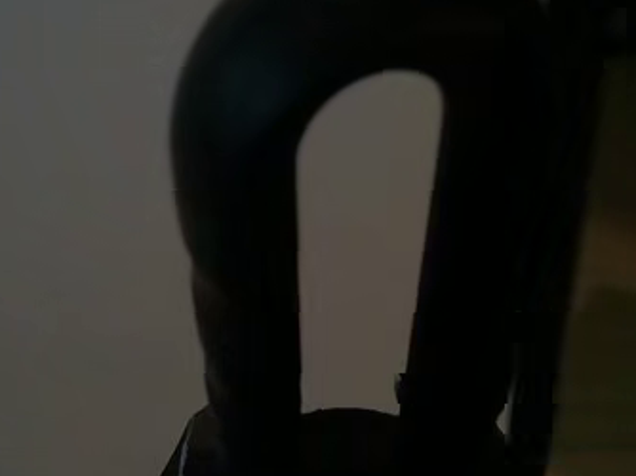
Check which of the point at column 176, row 475 and the point at column 307, row 33 is farther from the camera.
Options: the point at column 307, row 33 | the point at column 176, row 475
Answer:
the point at column 176, row 475
Does the gap between the lens and the point at column 303, row 75 exceed 3 inches?
Options: Yes | No
Answer:
No
is the point at column 33, row 25 more distant from the lens than the point at column 364, row 427
Options: Yes | No
Answer:
Yes
What's the depth to the point at column 90, row 50?
Options: 32.2 inches | 16.8 inches
Answer:
16.8 inches
How far off is the point at column 360, row 23 from whoever took this picture?
Options: 1.1 inches | 2.0 inches
Answer:
2.0 inches
